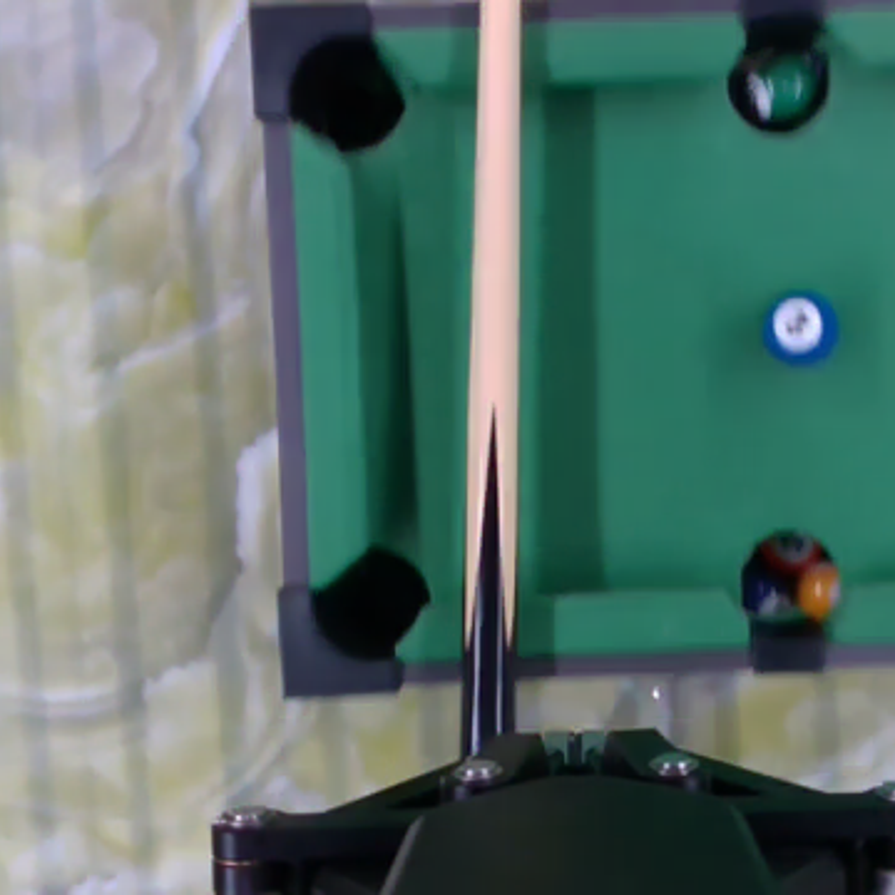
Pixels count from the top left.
Suppose the picture is rotated 270 degrees clockwise. Is the pool ball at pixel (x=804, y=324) then in the top or bottom half?
a. bottom b. top
b
If you counted objects on each side of the photo's vertical midline, which side's count, right or left, would leave out the pool ball?
a. right b. left
b
